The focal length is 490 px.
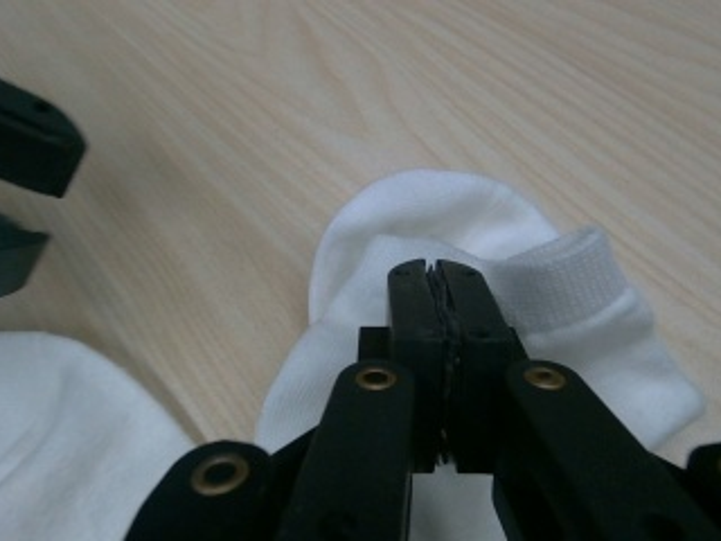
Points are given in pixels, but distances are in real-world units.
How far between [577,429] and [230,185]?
13.5 centimetres

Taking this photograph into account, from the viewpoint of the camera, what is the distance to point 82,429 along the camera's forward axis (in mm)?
128

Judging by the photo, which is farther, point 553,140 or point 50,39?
point 50,39

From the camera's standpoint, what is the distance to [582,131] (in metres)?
0.168

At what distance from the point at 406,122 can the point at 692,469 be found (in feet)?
0.464

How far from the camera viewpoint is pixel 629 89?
0.576 ft

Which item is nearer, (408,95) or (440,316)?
(440,316)

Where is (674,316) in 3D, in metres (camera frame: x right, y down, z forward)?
(0.092, 0.014, 0.138)

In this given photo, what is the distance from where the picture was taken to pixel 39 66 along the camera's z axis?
193 mm

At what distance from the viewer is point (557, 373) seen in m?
0.071

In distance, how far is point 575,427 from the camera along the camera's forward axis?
0.196 feet

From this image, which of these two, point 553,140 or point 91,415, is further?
point 553,140

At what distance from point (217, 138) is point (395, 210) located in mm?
88

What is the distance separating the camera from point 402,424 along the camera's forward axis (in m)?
0.061

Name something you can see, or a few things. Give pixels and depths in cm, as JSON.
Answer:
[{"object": "smaller sock", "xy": [440, 215], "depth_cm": 11.8}, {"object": "larger sock", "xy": [10, 440], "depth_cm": 13.1}]

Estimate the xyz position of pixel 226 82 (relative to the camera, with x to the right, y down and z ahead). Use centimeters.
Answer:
(-5.0, -7.0, 18.5)

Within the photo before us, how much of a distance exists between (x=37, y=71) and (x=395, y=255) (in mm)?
171

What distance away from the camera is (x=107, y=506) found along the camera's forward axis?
12.2cm
